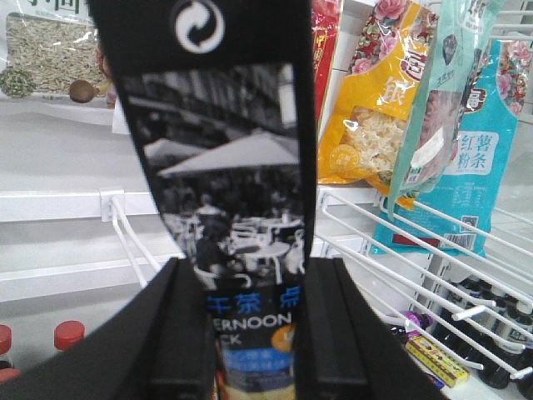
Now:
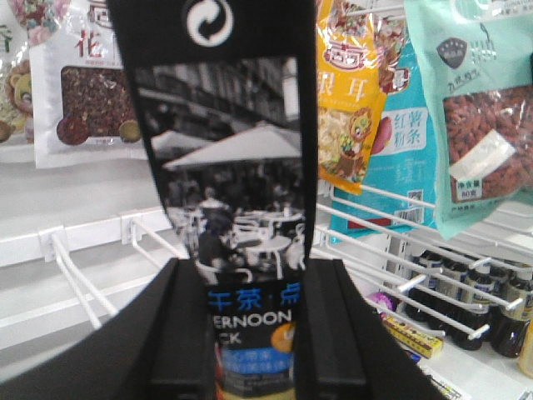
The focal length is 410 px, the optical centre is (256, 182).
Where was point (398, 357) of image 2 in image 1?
on the gripper
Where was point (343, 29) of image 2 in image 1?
[425, 40]
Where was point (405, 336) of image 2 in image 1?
[431, 360]
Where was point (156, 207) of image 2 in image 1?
hidden
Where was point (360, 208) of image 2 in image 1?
[409, 224]
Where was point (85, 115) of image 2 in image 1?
hidden
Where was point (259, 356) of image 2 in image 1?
moved
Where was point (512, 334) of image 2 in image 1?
out of view
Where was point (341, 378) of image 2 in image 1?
on the gripper
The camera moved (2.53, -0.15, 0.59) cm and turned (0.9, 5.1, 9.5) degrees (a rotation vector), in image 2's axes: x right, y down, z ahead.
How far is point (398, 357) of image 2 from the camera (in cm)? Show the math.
Match in image 1: it moves with the camera, so can't triangulate
Depth by eye ≈ 7.7 cm
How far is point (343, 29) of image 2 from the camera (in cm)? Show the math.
Match in image 1: (425, 40)
Lens distortion: small
Corrected for the turn = (425, 40) rotated by (-0.9, -5.1, -9.5) degrees = (359, 29)
Shift in x = 359 − 343 = 16 px
Pixels from centre = 359 − 256 = 103 px
Depth = (focal length × move right − pixels from centre × move ahead) ÷ shift = (410 × 2.53 − 103 × 0.59) ÷ 16 = (1037.3 − 60.77) ÷ 16 = 976.53 ÷ 16 = 61.0 cm
